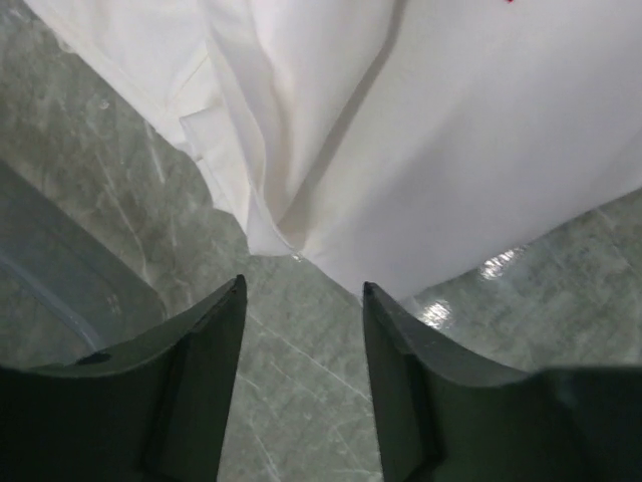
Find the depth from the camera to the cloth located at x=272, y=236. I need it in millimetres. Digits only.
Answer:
212
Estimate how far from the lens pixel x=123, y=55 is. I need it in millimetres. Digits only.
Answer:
246
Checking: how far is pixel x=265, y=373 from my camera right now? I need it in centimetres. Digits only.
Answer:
28
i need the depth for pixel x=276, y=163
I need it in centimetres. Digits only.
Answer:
21
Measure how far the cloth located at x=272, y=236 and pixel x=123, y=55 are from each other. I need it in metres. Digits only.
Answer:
0.15
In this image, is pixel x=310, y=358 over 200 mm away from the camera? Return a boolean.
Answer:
True
